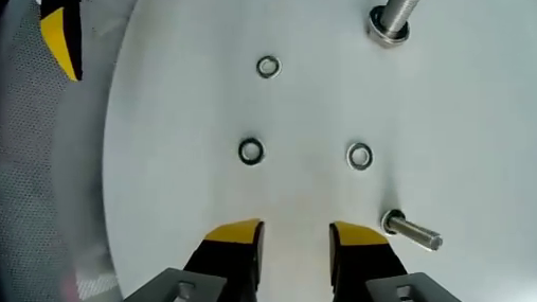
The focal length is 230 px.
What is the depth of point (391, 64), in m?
0.161
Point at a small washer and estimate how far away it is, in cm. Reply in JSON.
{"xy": [251, 149], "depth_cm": 15.2}
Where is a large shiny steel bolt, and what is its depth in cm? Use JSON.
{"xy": [388, 20], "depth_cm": 14.1}
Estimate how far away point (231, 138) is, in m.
0.154
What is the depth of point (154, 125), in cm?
16.0
